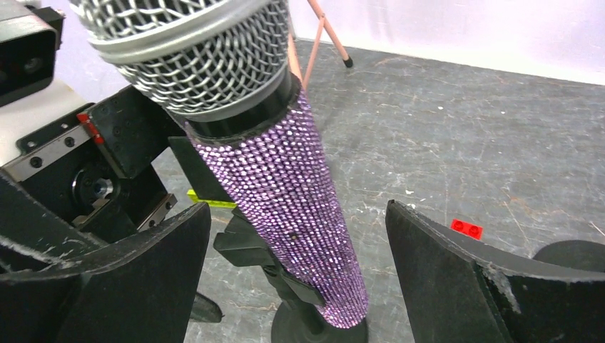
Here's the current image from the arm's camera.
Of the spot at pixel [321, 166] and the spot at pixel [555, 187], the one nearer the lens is the spot at pixel [321, 166].
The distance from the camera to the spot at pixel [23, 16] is 13.6 centimetres.
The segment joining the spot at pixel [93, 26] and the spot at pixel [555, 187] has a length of 51.5 centimetres.
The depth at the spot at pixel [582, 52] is 51.9 centimetres.
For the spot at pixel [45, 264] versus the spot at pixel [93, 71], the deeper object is the spot at pixel [93, 71].
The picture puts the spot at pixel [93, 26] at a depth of 6.4 centimetres.
